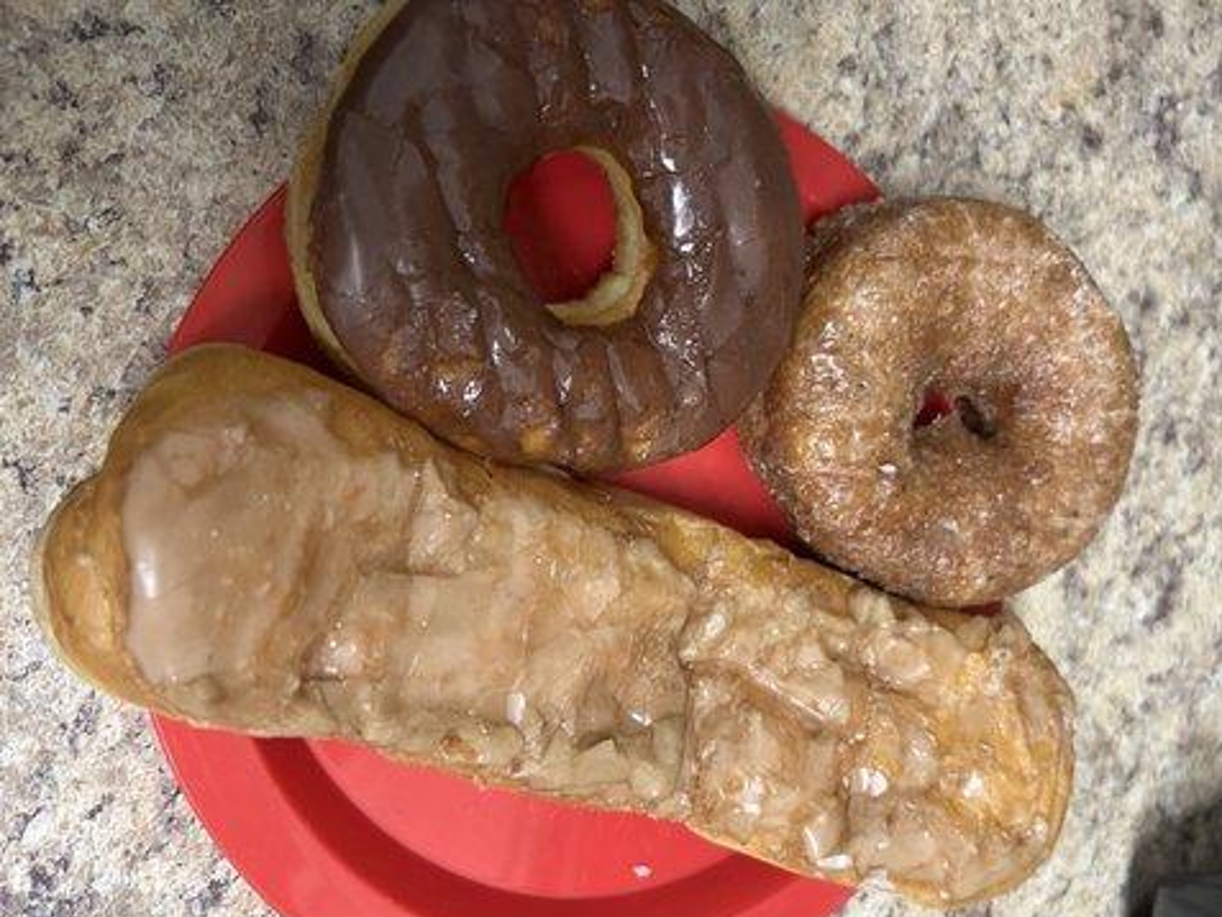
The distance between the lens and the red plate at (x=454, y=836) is 486 millimetres.
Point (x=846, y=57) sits 528 millimetres from the camera.
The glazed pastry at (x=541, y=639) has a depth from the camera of 453 millimetres.
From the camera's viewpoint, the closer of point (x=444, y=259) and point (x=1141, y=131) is point (x=444, y=259).
